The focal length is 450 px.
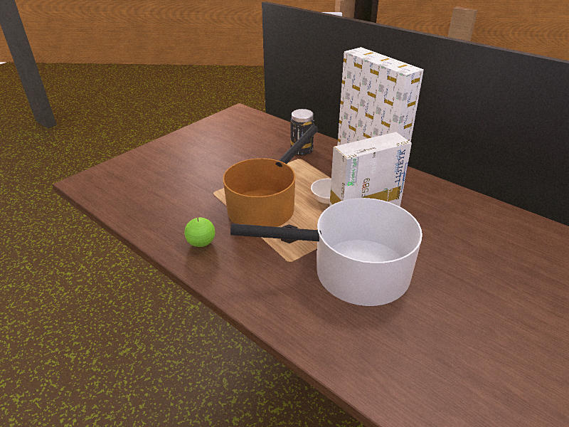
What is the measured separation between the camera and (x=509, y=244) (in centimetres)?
100.9

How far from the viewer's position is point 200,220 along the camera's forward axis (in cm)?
98.8

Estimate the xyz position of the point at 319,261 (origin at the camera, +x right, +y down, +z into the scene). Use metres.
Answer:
(0.070, 0.095, 0.895)

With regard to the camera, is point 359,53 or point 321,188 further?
point 321,188

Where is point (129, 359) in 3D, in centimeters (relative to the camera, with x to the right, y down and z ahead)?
(-60.3, 56.7, 175.7)

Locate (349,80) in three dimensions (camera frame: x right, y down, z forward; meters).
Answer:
(0.153, -0.313, 1.067)

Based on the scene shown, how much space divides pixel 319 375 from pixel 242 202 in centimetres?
42.1

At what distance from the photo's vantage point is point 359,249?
3.259ft

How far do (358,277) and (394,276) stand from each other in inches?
2.63

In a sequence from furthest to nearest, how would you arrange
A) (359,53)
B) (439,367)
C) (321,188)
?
1. (321,188)
2. (359,53)
3. (439,367)

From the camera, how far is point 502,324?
2.725 ft

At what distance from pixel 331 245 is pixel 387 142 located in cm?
25.1

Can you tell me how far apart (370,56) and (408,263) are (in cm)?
48.2

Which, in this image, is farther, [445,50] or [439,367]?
[445,50]

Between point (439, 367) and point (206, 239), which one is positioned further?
point (206, 239)

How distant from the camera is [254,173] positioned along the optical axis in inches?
45.24

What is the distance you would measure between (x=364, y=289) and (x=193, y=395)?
1060mm

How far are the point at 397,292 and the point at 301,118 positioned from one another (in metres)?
0.594

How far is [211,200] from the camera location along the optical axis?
115.4 centimetres

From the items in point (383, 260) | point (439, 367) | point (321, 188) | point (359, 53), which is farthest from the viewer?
point (321, 188)

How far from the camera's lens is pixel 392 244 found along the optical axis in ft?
3.234

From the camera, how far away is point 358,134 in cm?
110.9

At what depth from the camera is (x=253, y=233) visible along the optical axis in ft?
2.764
